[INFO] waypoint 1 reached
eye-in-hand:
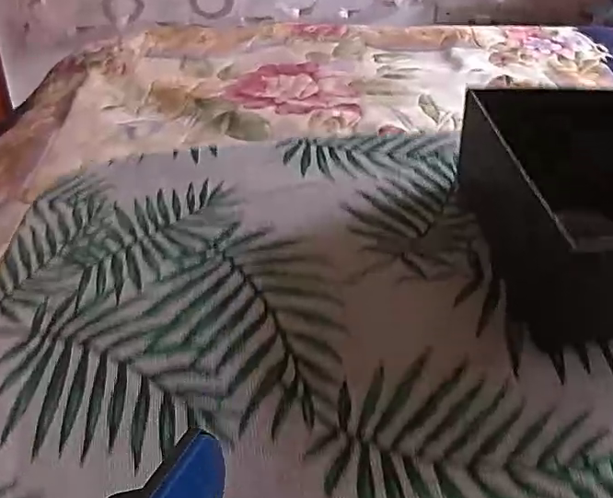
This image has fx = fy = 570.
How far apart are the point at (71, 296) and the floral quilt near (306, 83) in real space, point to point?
The distance of the point at (71, 296) from the floral quilt near (306, 83) is about 924 millimeters.
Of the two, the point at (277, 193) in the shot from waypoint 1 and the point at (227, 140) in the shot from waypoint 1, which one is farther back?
Of the point at (277, 193) in the shot from waypoint 1 and the point at (227, 140) in the shot from waypoint 1, the more remote from the camera is the point at (227, 140) in the shot from waypoint 1.
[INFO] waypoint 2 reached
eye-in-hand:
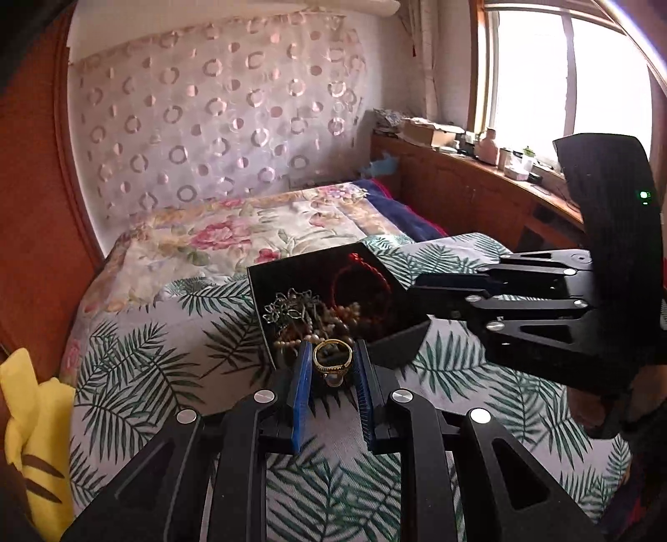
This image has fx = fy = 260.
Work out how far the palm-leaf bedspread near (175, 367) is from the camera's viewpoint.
From the lens, the palm-leaf bedspread near (175, 367) is about 211 millimeters away.
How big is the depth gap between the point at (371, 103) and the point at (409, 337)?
The point at (371, 103) is farther from the camera than the point at (409, 337) by 1571 millimeters.
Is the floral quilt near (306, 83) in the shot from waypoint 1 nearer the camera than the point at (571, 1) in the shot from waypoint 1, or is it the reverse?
Checking the floral quilt near (306, 83) in the shot from waypoint 1 against the point at (571, 1) in the shot from waypoint 1, the one with less depth is the floral quilt near (306, 83) in the shot from waypoint 1.
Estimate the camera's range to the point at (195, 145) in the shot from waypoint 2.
The estimated depth of the point at (195, 145) in the shot from waypoint 2 from the camera is 1460 millimeters.
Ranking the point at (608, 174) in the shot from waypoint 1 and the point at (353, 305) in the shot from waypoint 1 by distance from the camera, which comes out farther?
Ranking the point at (608, 174) in the shot from waypoint 1 and the point at (353, 305) in the shot from waypoint 1 by depth, the farther comes out as the point at (608, 174) in the shot from waypoint 1.
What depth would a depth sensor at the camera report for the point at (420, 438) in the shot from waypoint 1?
The distance between the lens and the point at (420, 438) in the shot from waypoint 1 is 186 millimeters.
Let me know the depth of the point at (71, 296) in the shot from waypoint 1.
The point at (71, 296) in the shot from waypoint 1 is at a depth of 257 millimeters.
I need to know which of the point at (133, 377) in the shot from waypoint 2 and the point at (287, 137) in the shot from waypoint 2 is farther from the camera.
Depth comparison of the point at (133, 377) in the shot from waypoint 2 and the point at (287, 137) in the shot from waypoint 2: the farther is the point at (287, 137) in the shot from waypoint 2.
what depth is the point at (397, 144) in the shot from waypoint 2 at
The estimated depth of the point at (397, 144) in the shot from waypoint 2 from the camera is 1705 millimeters.
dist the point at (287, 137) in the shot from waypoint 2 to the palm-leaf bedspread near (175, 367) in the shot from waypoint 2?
The straight-line distance between the point at (287, 137) in the shot from waypoint 2 and the palm-leaf bedspread near (175, 367) in the shot from waypoint 2 is 1946 millimeters.
